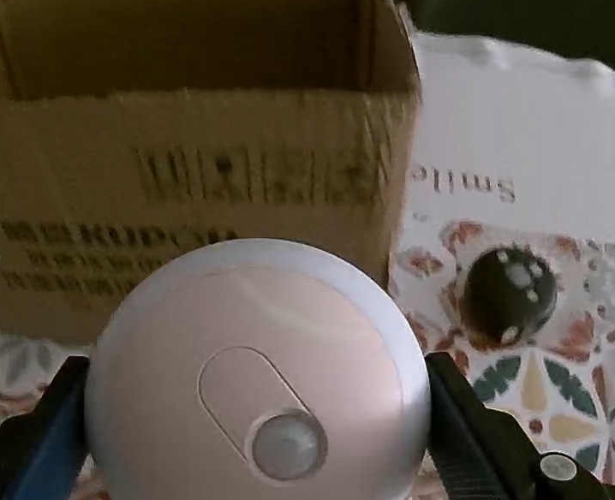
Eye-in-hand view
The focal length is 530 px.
- more distant: the round white sensor light seen at <257, 406> or the box seen at <163, 149>: The box
- point <176, 474> range from camera: 0.085 metres
- point <547, 50> camera depth: 0.652 metres
- point <307, 283> depth value: 0.100 metres
- real distance the round white sensor light seen at <257, 406> to the box seen at <163, 149>: 0.107 metres
